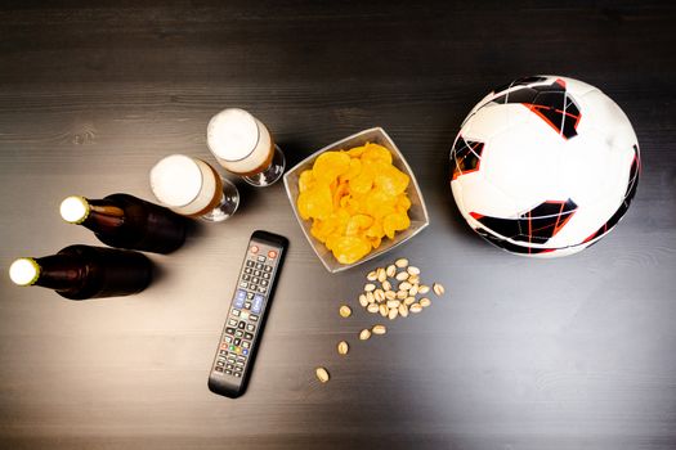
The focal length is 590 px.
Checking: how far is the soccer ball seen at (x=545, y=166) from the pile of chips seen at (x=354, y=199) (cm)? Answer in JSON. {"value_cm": 23.1}
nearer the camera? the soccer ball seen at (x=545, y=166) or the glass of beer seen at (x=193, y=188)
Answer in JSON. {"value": "soccer ball"}
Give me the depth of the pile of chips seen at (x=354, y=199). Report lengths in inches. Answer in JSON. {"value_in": 28.5}
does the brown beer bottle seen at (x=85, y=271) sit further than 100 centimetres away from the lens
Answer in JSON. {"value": false}
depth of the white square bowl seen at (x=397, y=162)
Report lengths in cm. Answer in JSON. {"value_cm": 74.7}
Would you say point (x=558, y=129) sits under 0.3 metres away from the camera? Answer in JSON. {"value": false}
